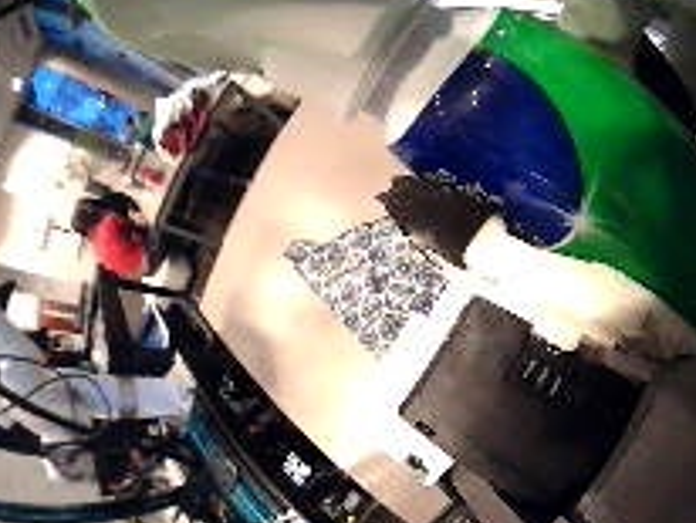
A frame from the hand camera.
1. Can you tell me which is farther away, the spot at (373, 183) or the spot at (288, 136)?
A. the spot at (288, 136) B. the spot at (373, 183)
A. the spot at (288, 136)
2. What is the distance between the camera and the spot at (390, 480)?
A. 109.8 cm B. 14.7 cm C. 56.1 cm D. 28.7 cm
D. 28.7 cm
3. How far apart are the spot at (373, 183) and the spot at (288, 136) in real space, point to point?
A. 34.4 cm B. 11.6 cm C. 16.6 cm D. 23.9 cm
A. 34.4 cm
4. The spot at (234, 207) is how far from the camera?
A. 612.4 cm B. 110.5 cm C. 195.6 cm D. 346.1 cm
C. 195.6 cm
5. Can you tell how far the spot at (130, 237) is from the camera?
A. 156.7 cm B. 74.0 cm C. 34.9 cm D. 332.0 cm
A. 156.7 cm
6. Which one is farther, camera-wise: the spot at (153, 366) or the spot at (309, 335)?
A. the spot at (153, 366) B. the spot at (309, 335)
A. the spot at (153, 366)
